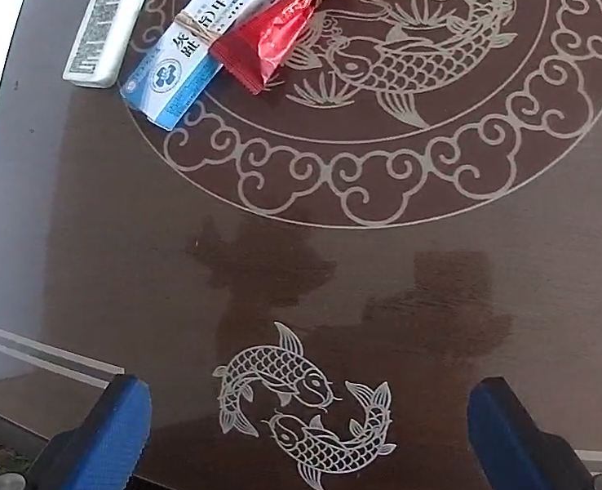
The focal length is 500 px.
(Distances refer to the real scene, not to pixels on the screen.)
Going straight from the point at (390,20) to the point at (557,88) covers 11.0 centimeters.
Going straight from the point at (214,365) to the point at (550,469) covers 25.6 centimeters.
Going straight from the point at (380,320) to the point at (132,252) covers 17.3 centimeters.
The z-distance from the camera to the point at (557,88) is 25.6 centimeters.
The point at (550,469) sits 7.7 centimeters from the camera.
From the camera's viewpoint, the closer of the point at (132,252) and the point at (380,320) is the point at (380,320).
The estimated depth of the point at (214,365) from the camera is 31.0 centimeters.
